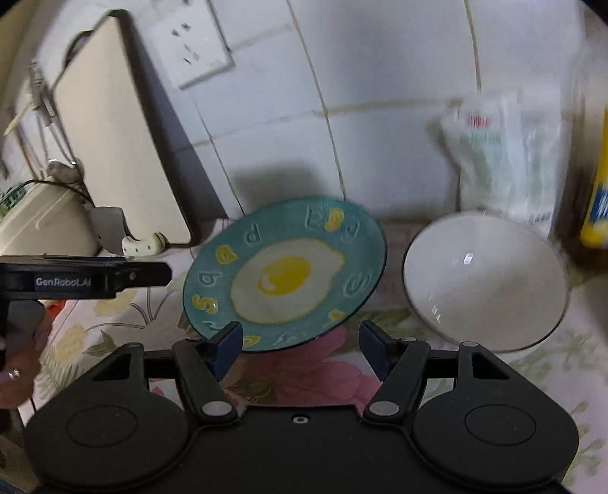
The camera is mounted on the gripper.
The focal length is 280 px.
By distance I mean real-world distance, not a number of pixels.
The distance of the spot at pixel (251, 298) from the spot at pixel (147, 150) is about 23 cm.
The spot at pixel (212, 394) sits 6 cm from the camera.
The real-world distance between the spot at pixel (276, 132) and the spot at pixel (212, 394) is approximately 28 cm.
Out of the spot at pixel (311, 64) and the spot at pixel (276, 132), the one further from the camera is the spot at pixel (276, 132).
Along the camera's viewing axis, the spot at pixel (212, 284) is 28 cm out.
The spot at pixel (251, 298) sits 27 cm from the camera.
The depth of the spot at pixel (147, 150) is 30 cm.
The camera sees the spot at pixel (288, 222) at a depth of 32 cm.
